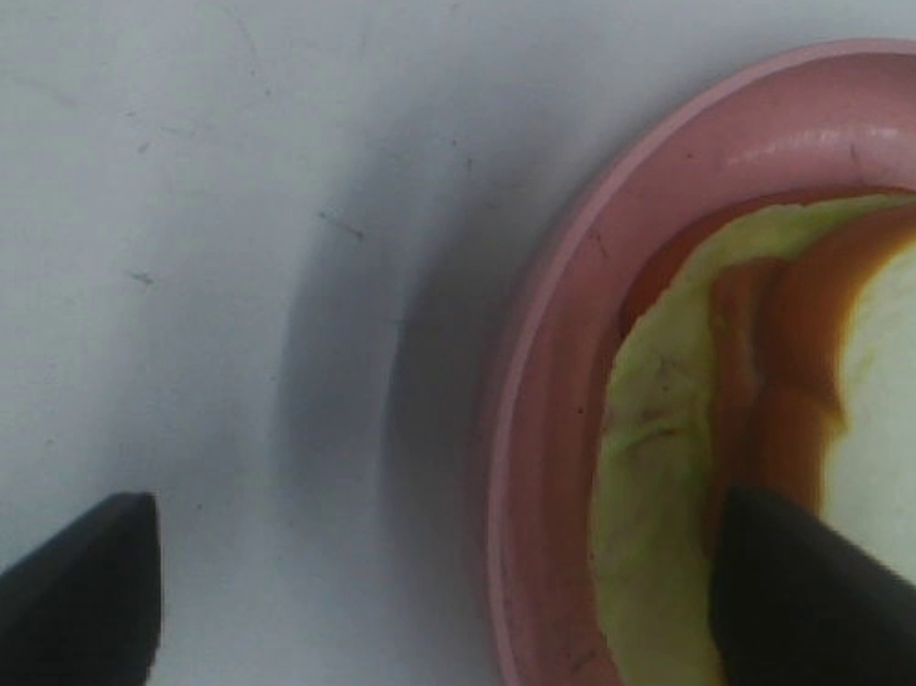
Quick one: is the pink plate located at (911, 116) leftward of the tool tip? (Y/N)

N

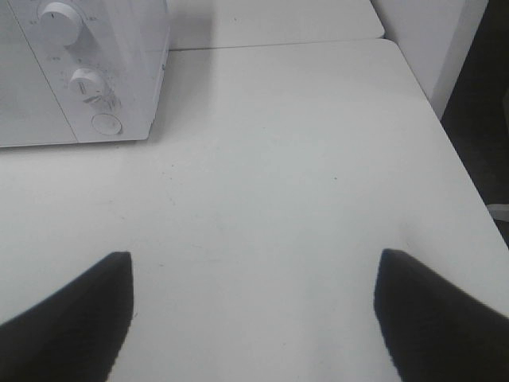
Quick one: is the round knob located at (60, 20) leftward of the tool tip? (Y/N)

Y

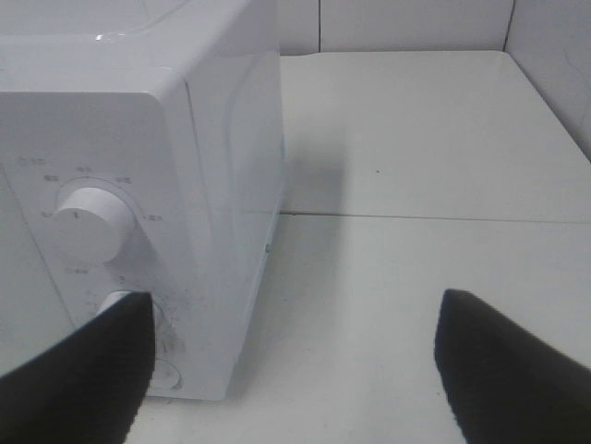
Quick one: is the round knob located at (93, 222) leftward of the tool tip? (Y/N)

Y

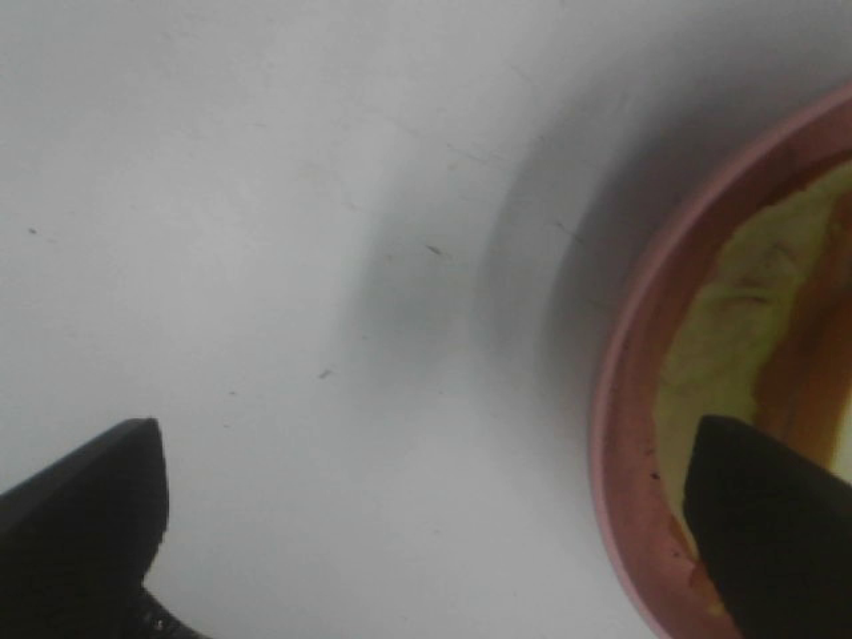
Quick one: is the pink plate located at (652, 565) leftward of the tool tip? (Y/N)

N

